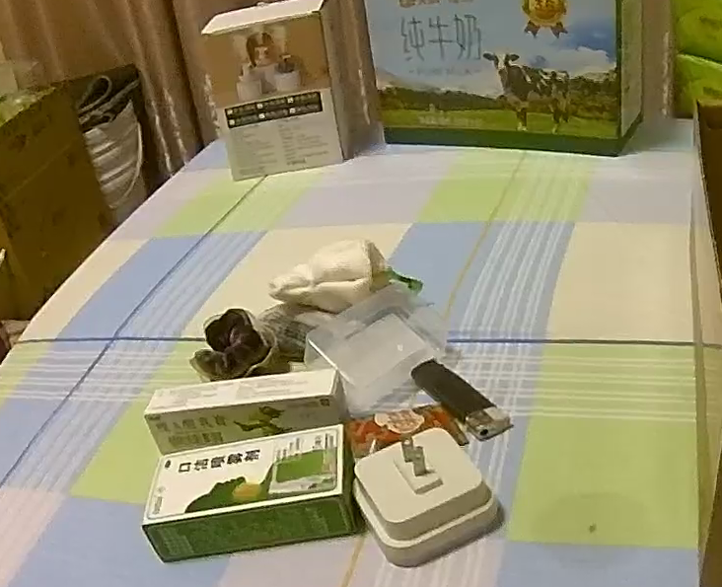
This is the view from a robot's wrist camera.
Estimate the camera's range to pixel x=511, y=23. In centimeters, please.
72.2 cm
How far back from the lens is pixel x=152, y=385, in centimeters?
55.8 cm
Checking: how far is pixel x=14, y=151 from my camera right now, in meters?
1.351 m
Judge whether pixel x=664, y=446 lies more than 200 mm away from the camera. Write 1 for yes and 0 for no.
1
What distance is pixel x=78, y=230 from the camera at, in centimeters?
158.4 cm
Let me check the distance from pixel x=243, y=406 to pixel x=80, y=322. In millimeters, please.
308 mm
